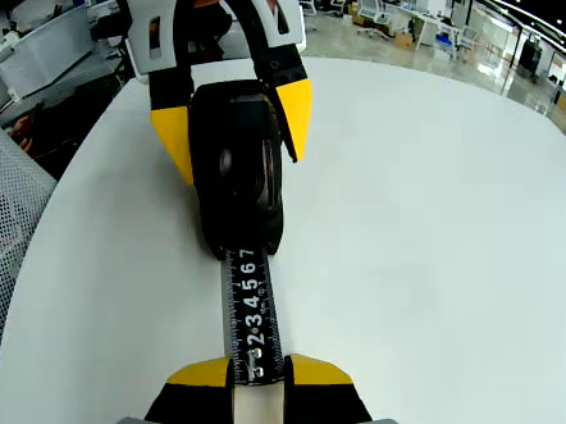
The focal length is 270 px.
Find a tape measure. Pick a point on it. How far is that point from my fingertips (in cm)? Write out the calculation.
Where the fingertips would meet: at (269, 347), depth ≈ 12.5 cm
Tape measure: at (255, 351), depth ≈ 11.6 cm
Forward = object depth - fingertip depth = 11.6 - 12.5 = -0.9 cm
Right of the fingertips ≈ -0.7 cm
Down from the fingertips ≈ -0.2 cm
Total distance = √(forward² + right² + down²) = √((-0.9)² + (-0.7)² + (-0.2)²) = 1.2 cm
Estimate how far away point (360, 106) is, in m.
0.273
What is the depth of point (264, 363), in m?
0.112
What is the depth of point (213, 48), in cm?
76.6
